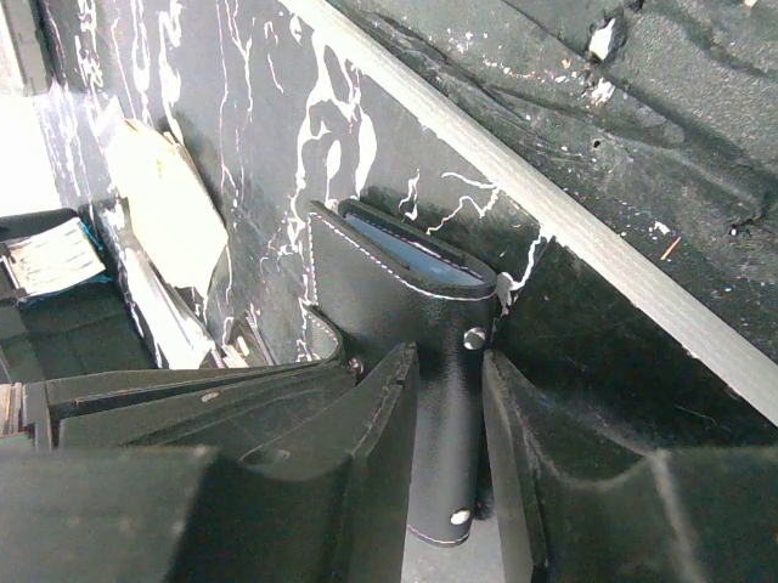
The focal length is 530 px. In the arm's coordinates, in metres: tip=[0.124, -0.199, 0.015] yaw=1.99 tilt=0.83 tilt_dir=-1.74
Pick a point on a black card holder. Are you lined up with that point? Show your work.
Black card holder: at (401, 290)
Going straight down, the gripper lands at: (450, 358)
Offset right in the picture: about -0.012 m
Offset up in the picture: about 0.020 m
Picture right, in the arm's axes = (cos(yaw), sin(yaw)) = (cos(1.99), sin(1.99)) = (-0.407, 0.913)
Picture up, in the arm's axes = (-sin(yaw), cos(yaw)) = (-0.913, -0.407)
Move = offset right * picture right + offset up * picture up = -0.012 * (-0.407, 0.913) + 0.020 * (-0.913, -0.407) = (-0.013, -0.019) m
Target = tip + move = (0.124, -0.199) + (-0.013, -0.019) = (0.111, -0.218) m
Distance to move = sqrt((-0.013)^2 + (-0.019)^2) = 0.023 m
Lined up (within 0.02 m)? 0.023 >= 0.02, so no
